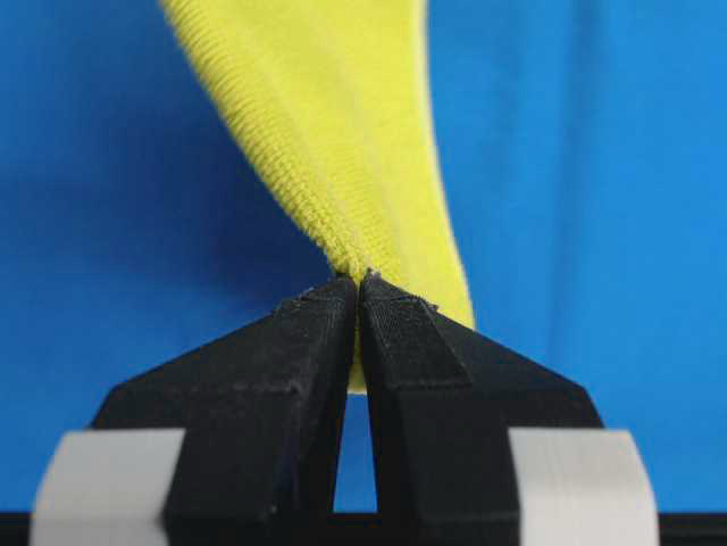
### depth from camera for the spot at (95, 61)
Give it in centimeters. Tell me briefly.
In this image, the depth of the spot at (95, 61) is roughly 27.2 cm.

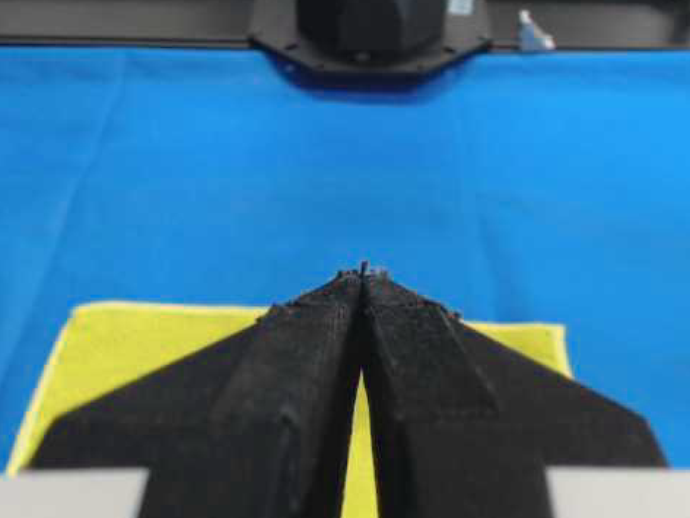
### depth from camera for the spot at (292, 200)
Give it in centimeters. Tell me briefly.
In this image, the depth of the spot at (292, 200) is roughly 51.2 cm.

